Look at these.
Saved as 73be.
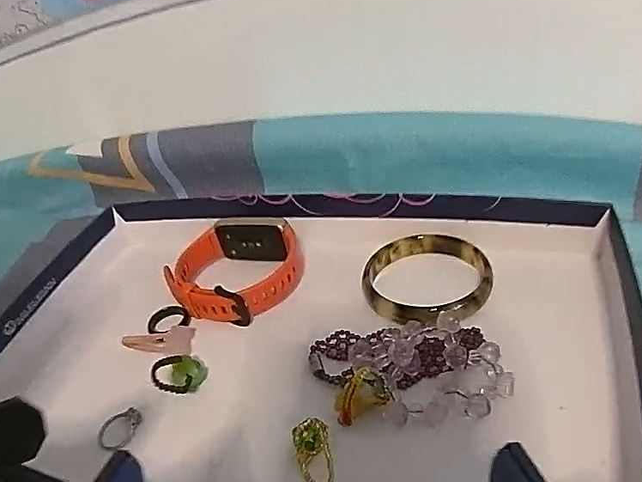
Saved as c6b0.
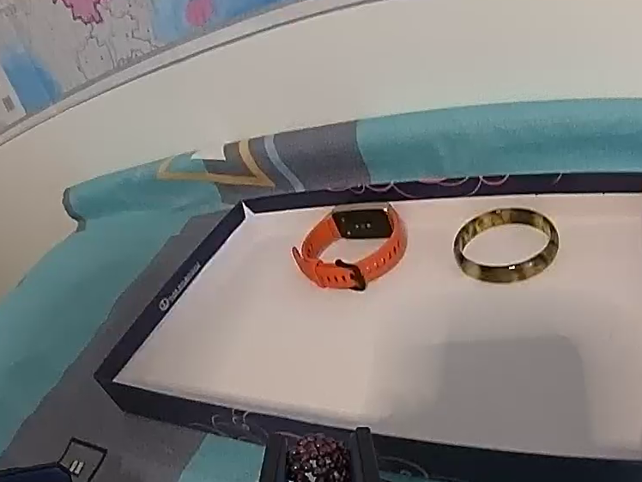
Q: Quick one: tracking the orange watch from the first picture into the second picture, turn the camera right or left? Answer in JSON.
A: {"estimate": "right"}
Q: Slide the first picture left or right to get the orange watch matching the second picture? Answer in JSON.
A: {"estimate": "right"}
